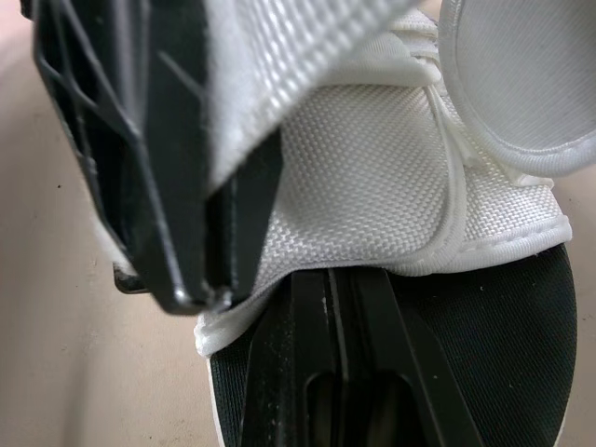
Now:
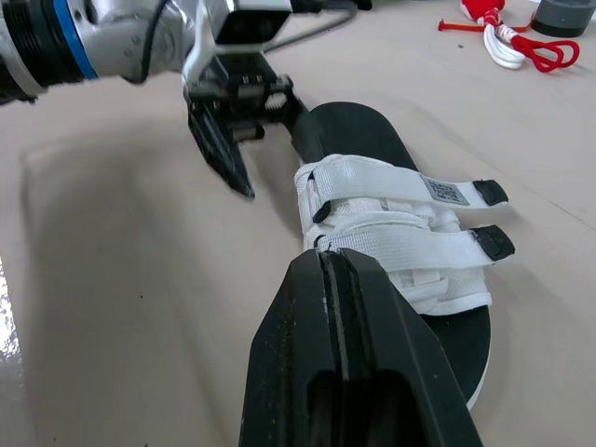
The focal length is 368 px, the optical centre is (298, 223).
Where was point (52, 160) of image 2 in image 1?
out of view
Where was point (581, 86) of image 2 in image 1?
out of view
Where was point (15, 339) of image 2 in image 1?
out of view
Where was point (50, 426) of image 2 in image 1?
out of view
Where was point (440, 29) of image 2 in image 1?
out of view
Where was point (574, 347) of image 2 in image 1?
out of view
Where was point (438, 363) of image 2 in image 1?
on the gripper
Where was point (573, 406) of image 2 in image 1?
out of view
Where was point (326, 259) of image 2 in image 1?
on the gripper
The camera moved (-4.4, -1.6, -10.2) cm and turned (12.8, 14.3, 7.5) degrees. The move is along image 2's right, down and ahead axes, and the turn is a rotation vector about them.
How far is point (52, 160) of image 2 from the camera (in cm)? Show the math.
Same point in image 1: out of view, so can't triangulate
Depth by eye ≈ 30.4 cm
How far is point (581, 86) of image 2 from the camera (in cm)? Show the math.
Same point in image 1: out of view, so can't triangulate
Depth by eye ≈ 38.6 cm
